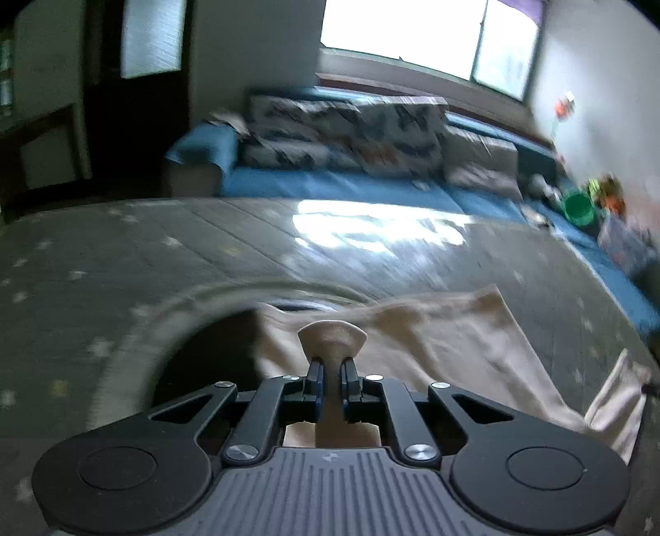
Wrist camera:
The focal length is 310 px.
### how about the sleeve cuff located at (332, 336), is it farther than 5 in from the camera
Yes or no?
yes

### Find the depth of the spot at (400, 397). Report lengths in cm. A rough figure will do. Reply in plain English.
The spot at (400, 397) is at a depth of 9 cm.

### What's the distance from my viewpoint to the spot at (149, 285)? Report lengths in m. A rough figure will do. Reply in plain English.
The range from the camera to the spot at (149, 285) is 0.30 m.

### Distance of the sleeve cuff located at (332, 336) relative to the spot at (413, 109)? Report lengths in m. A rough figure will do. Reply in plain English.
The direct distance between the spot at (413, 109) and the sleeve cuff located at (332, 336) works out to 1.80 m.

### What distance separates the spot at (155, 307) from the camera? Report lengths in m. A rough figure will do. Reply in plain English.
In camera coordinates, the spot at (155, 307) has a depth of 0.27 m.

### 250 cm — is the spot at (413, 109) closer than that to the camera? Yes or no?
yes

